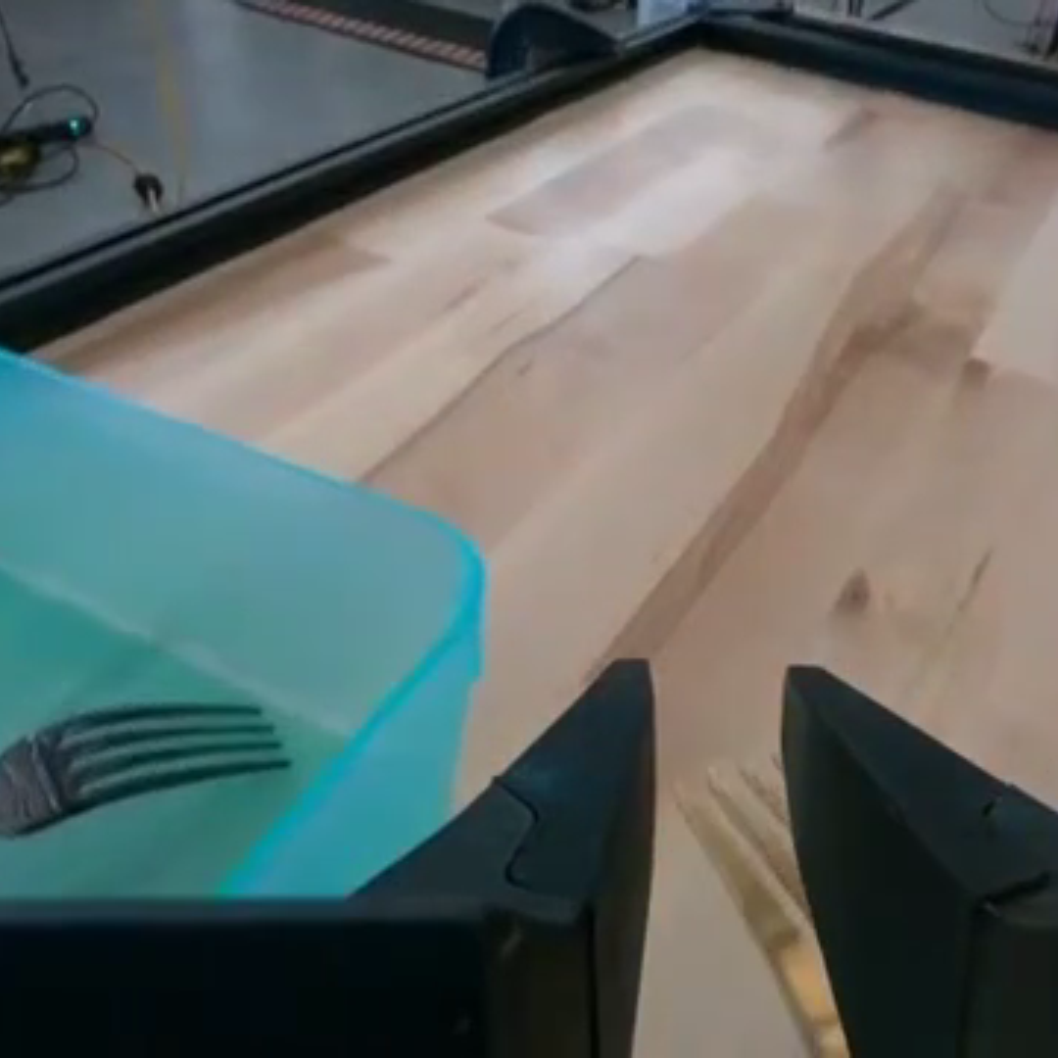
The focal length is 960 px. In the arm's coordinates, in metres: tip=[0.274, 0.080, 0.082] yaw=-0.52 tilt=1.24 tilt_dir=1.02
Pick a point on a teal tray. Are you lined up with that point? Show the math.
Teal tray: at (392, 633)
Where the gripper would land if lowered straight down: (641, 1054)
Gap right in the picture ≈ -0.054 m
Gap up in the picture ≈ 0.060 m
Picture right, in the arm's axes = (cos(yaw), sin(yaw)) = (cos(-0.52), sin(-0.52)) = (0.868, -0.497)
Picture up, in the arm's axes = (-sin(yaw), cos(yaw)) = (0.497, 0.868)
Move = gap right × picture right + gap up × picture up = -0.054 × (0.868, -0.497) + 0.060 × (0.497, 0.868) = (-0.017, 0.079) m
New position = tip + move = (0.274, 0.080) + (-0.017, 0.079) = (0.257, 0.159) m
Distance to move = √((-0.017)² + 0.079²) = 0.081 m
Lined up (within 0.02 m)? 0.081 ≥ 0.02, so no
